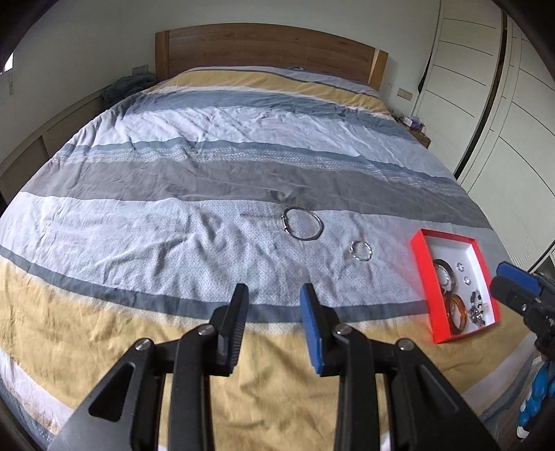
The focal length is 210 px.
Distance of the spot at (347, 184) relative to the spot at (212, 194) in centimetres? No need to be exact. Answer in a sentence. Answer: Taking depth into account, the spot at (212, 194) and the spot at (347, 184) are 29 cm apart.
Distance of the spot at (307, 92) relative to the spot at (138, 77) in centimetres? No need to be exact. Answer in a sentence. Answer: Taking depth into account, the spot at (138, 77) and the spot at (307, 92) are 135 cm apart.
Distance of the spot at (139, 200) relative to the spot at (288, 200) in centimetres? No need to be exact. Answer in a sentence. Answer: Taking depth into account, the spot at (288, 200) and the spot at (139, 200) are 28 cm apart.
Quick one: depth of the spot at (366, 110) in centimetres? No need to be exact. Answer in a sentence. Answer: The depth at the spot at (366, 110) is 106 cm.
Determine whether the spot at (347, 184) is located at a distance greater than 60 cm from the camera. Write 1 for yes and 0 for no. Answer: 0
